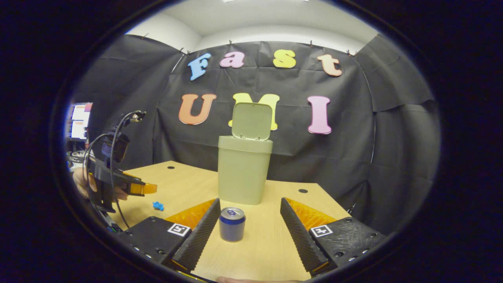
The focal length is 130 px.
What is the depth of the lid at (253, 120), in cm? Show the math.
Real span ≈ 19.0 cm
Endpoints: (232, 119), (271, 122)
Span in pixels = √((271 − 232)² + (122 − 119)²) = 39 px
Depth = focal length × real span / span in pixels = 130 × 19.0 / 39 = 63.3 cm
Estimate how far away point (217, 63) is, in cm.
87.2
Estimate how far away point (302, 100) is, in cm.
76.8
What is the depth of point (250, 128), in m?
0.601
